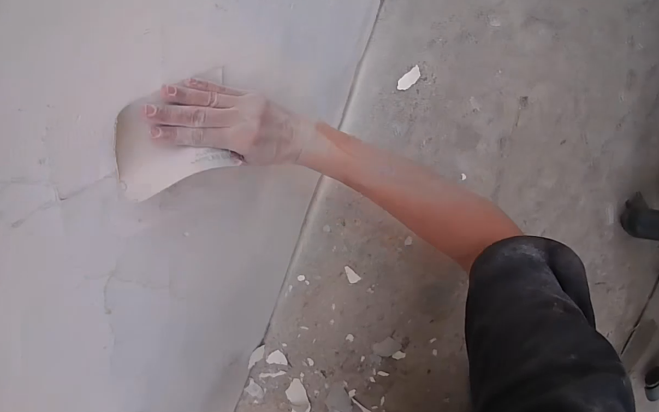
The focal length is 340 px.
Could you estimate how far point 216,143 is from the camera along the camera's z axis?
27.1cm

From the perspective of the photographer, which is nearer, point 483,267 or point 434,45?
point 483,267

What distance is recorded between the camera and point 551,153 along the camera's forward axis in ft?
1.412

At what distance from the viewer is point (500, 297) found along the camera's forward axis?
0.731 feet

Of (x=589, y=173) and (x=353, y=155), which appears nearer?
(x=353, y=155)

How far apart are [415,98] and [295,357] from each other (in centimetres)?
52.5

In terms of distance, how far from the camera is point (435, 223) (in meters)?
0.305

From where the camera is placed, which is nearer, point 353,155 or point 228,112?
point 228,112

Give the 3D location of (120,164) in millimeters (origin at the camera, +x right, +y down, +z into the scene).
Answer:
(-160, -35, 222)

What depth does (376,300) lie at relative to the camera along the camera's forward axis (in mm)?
546

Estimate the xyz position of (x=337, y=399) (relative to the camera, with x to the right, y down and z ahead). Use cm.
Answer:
(2.6, 37.5, 57.9)

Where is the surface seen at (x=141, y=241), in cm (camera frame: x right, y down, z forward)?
(-17.3, 3.1, 27.5)

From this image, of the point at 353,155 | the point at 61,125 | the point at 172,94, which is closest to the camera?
the point at 61,125

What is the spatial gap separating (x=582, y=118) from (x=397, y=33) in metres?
0.333

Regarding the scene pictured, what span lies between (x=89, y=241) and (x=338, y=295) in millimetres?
430

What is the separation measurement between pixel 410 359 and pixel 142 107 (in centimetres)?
54.4

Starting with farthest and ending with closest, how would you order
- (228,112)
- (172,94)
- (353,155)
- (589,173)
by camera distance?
(589,173) → (353,155) → (228,112) → (172,94)

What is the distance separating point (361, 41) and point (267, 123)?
0.317 meters

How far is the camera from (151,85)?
22.3cm

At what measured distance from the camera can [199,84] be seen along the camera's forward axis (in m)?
0.258

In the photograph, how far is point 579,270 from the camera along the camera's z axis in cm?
21.7

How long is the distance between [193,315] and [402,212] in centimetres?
28.8

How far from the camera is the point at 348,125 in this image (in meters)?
0.549
